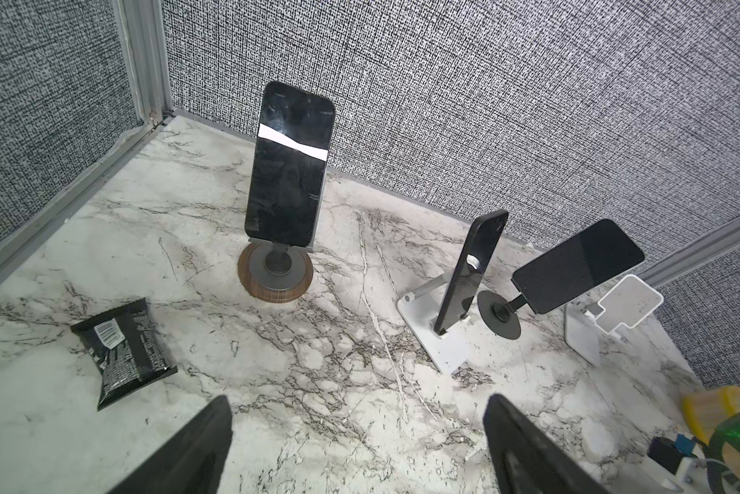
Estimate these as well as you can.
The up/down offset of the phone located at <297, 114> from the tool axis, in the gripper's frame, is 8.1 cm up.
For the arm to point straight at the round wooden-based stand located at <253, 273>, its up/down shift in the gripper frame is 8.2 cm down.
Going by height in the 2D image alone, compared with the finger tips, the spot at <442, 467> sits lower.
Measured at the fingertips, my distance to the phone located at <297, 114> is 26.2 cm.
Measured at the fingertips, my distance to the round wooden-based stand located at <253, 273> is 27.1 cm.
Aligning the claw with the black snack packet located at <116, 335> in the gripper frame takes 20.5 cm left and 7.7 cm down.
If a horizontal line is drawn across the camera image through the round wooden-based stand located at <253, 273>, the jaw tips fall below it.
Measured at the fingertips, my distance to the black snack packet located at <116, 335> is 25.1 cm.
